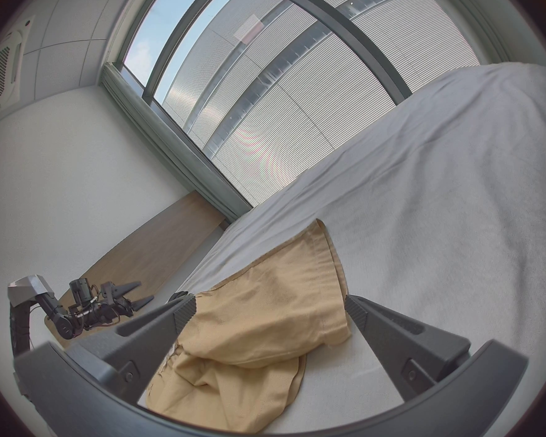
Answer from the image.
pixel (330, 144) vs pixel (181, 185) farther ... Pixel (181, 185).
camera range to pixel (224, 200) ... 1327 mm.
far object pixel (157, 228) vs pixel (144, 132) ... Pixel (144, 132).
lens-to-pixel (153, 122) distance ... 1060 mm.
